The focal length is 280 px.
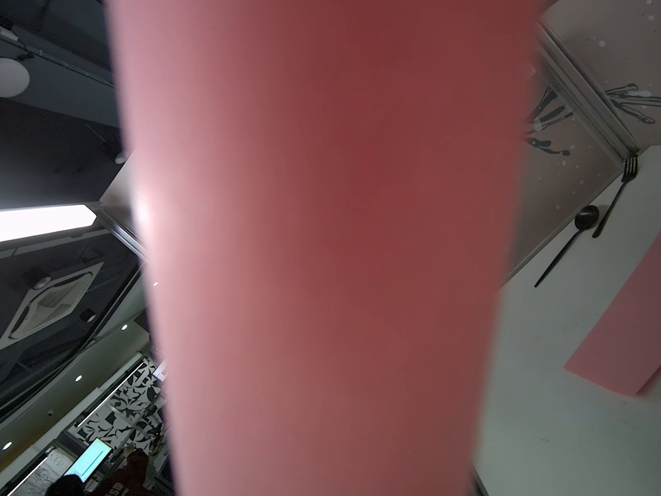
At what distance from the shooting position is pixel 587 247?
613 mm

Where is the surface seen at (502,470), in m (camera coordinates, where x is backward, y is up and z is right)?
(-0.458, -0.327, 0.269)

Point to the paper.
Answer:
(324, 237)

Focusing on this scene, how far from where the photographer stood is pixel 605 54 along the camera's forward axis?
622mm

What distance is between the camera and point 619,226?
0.591m

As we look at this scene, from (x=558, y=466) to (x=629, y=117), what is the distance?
28.60 inches

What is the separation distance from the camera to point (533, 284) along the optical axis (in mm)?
656

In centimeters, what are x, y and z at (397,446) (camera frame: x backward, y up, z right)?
(-10.4, -6.7, 2.4)

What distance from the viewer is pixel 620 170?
2.384 feet

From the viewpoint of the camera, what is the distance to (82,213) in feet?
2.046

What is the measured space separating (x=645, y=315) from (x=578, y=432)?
0.198 m

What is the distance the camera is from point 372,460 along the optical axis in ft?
0.330

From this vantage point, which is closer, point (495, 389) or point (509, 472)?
point (509, 472)

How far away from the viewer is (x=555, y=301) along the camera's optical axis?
0.587m

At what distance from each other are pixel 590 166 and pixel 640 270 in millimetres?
360

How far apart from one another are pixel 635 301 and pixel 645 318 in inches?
1.31

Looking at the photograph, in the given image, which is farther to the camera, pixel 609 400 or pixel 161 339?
pixel 609 400

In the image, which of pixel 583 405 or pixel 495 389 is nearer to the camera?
pixel 583 405
